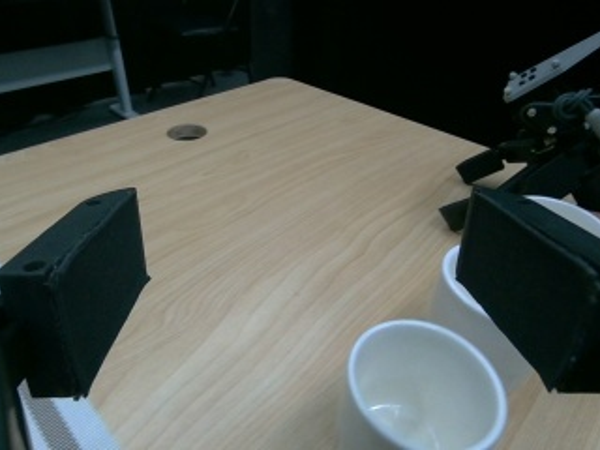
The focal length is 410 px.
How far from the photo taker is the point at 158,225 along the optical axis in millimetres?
350

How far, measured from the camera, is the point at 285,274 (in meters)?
0.312

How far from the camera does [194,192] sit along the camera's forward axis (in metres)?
0.397

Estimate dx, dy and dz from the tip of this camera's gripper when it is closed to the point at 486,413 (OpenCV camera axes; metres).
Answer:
(0.077, 0.081, 0.061)

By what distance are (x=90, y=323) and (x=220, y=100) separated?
56.3cm

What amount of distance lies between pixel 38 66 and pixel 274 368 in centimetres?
212.6

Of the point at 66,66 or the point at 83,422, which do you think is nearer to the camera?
the point at 83,422

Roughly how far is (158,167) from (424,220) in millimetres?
277

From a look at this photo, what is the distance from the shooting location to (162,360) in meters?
0.245

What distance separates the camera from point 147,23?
226.0cm

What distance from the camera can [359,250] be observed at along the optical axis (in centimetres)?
34.1

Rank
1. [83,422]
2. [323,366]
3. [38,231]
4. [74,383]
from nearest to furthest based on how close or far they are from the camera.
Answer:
1. [74,383]
2. [83,422]
3. [323,366]
4. [38,231]

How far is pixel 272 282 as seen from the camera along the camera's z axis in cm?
30.5

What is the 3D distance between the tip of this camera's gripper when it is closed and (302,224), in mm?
256

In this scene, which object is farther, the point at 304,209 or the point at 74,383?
the point at 304,209

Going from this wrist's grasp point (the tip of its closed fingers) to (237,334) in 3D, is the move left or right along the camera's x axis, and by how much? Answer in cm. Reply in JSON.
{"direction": "left", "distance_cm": 4.0}

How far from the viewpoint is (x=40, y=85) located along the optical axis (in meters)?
2.057

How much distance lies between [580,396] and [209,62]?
2630mm

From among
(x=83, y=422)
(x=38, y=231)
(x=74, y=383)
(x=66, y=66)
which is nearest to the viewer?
(x=74, y=383)

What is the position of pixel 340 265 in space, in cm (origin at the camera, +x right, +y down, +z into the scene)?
(3.1, 3.2, 32.5)

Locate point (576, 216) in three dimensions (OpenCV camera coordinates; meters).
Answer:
(0.183, -0.006, 0.279)

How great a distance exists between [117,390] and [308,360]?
0.113m

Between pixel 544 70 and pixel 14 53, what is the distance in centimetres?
214.5

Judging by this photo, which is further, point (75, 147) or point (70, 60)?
point (70, 60)

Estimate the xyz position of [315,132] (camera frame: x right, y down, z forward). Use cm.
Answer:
(2.0, -11.9, 52.2)

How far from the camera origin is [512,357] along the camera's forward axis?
0.676 feet

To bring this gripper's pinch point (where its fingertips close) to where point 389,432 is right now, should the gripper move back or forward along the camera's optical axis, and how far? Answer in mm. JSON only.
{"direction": "forward", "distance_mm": 42}
